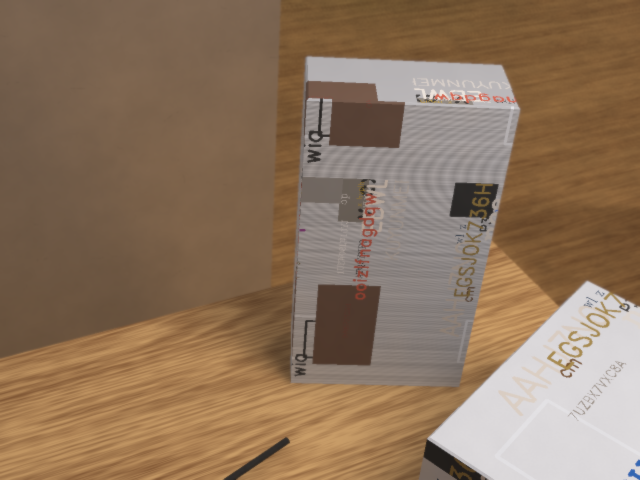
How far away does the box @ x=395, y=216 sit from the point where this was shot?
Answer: 15.5 inches
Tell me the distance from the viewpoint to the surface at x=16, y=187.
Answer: 31.6 inches
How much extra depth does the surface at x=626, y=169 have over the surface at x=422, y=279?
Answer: 63.0 inches
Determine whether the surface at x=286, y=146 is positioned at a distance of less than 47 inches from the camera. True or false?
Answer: false
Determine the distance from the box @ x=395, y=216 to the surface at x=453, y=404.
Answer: 4.6 inches
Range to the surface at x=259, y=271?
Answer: 39.3 inches
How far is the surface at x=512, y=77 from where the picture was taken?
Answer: 92.7 inches
